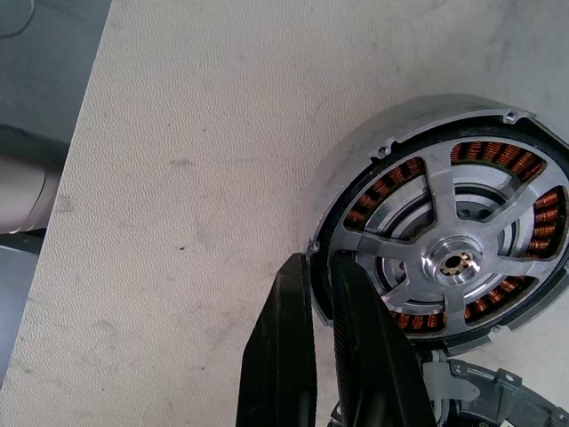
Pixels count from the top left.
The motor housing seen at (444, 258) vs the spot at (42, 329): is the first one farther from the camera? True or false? false
